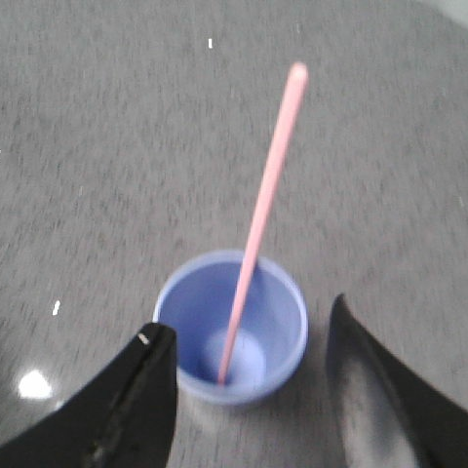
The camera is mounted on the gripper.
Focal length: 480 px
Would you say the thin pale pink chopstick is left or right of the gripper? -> Right
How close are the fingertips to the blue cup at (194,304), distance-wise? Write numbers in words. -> Seventeen centimetres
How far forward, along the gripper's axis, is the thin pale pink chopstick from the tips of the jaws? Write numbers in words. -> Eight centimetres
